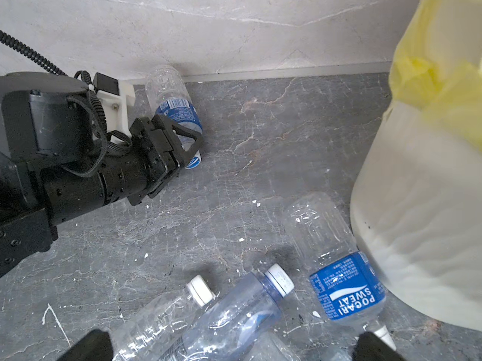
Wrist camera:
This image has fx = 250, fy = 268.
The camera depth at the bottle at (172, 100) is 14.4 inches.
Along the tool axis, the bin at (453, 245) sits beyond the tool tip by 2.2 inches.
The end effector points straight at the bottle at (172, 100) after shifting 3.2 inches left and 1.6 inches up.
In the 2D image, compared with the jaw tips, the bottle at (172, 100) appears higher.
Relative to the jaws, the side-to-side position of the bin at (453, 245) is 5.1 inches right.
